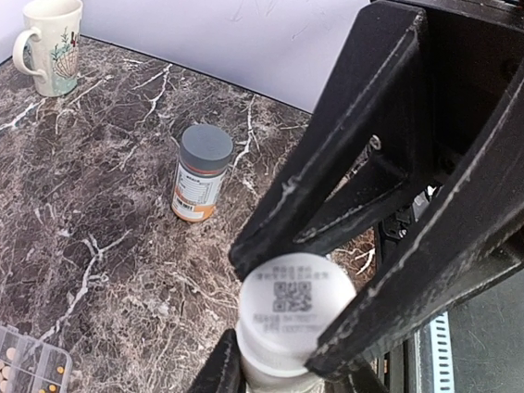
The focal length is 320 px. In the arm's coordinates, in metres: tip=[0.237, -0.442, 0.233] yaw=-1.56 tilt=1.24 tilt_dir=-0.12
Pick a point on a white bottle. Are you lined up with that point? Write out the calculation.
White bottle: pixel (293, 295)
Spot straight below the gripper: (285, 340)
Gap right in the image ≈ -0.012 m, ignoring height (the point only appears right of the landing spot because of the viewpoint)
Gap up in the image ≈ -0.001 m
Image right, in the arm's axes = (cos(yaw), sin(yaw)) = (cos(-1.56), sin(-1.56)) = (0.011, -1.000)
Image up, in the arm's axes = (-sin(yaw), cos(yaw)) = (1.000, 0.011)
Move = gap right × image right + gap up × image up = -0.012 × (0.011, -1.000) + (-0.001) × (1.000, 0.011) = (-0.001, 0.012) m
Target = tip + move = (0.237, -0.442) + (-0.001, 0.012) = (0.236, -0.430) m
Distance to move = √((-0.001)² + 0.012²) = 0.012 m
Lined up (within 0.02 m)? 0.012 < 0.02, so yes
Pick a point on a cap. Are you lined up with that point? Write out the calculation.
Cap: pixel (206, 146)
Spot straight below the gripper: (285, 340)
Gap right in the image ≈ -0.037 m
Gap up in the image ≈ 0.201 m
Image right, in the arm's axes = (cos(yaw), sin(yaw)) = (cos(-1.56), sin(-1.56)) = (0.011, -1.000)
Image up, in the arm's axes = (-sin(yaw), cos(yaw)) = (1.000, 0.011)
Move = gap right × image right + gap up × image up = -0.037 × (0.011, -1.000) + 0.201 × (1.000, 0.011) = (0.201, 0.039) m
Target = tip + move = (0.237, -0.442) + (0.201, 0.039) = (0.438, -0.403) m
Distance to move = √(0.201² + 0.039²) = 0.205 m
Lined up (within 0.02 m)? 0.205 ≥ 0.02, so no
